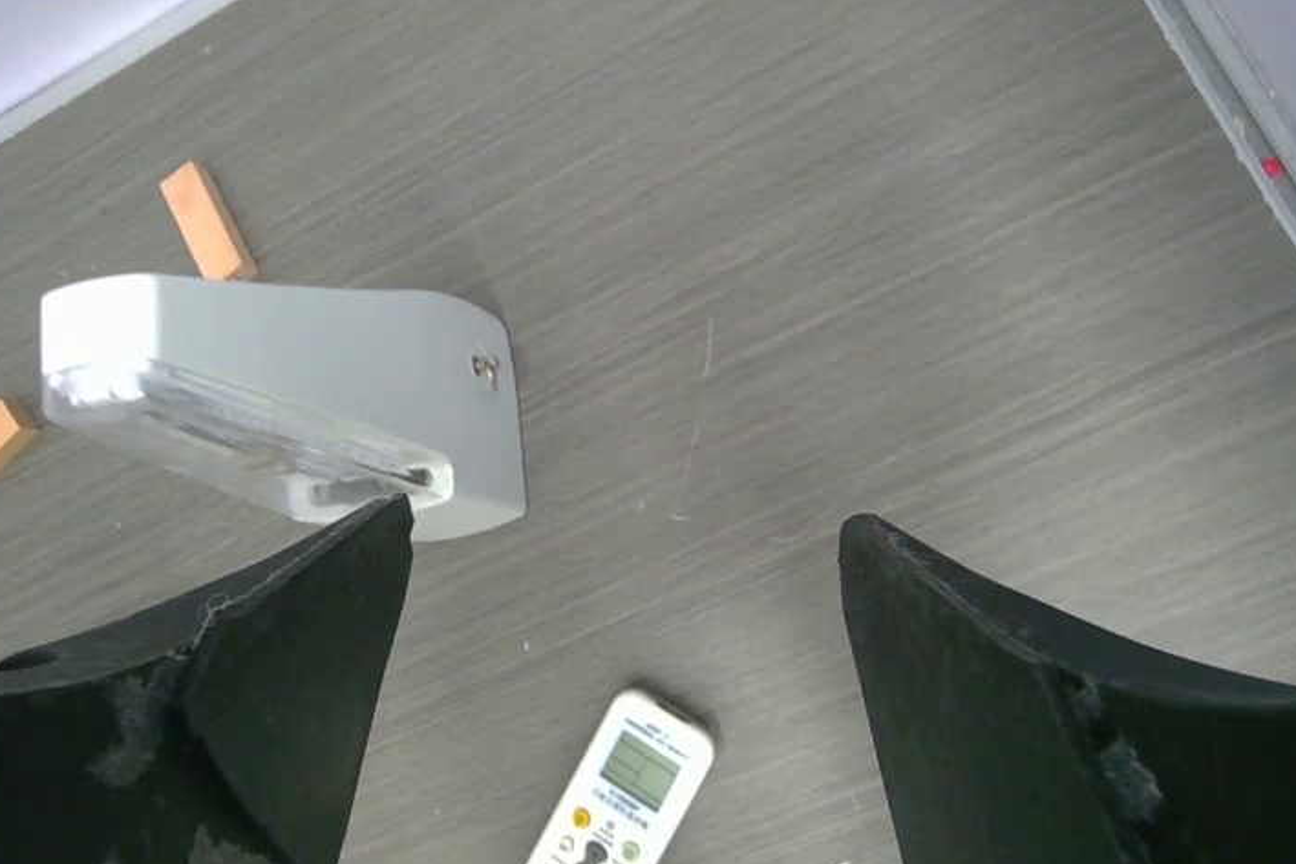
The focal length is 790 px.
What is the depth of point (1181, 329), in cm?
32.9
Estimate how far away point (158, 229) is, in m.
0.460
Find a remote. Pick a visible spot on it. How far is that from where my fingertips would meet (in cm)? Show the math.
Where the fingertips would meet: pixel (620, 527), depth ≈ 14.9 cm
Remote: pixel (646, 762), depth ≈ 33.7 cm
Forward = object depth - fingertip depth = 33.7 - 14.9 = 18.8 cm
Right of the fingertips ≈ 0.7 cm
Down from the fingertips ≈ 12.2 cm
Distance = √(forward² + right² + down²) = √(18.8² + 0.7² + 12.2²) = 22.4 cm
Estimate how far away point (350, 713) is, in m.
0.122
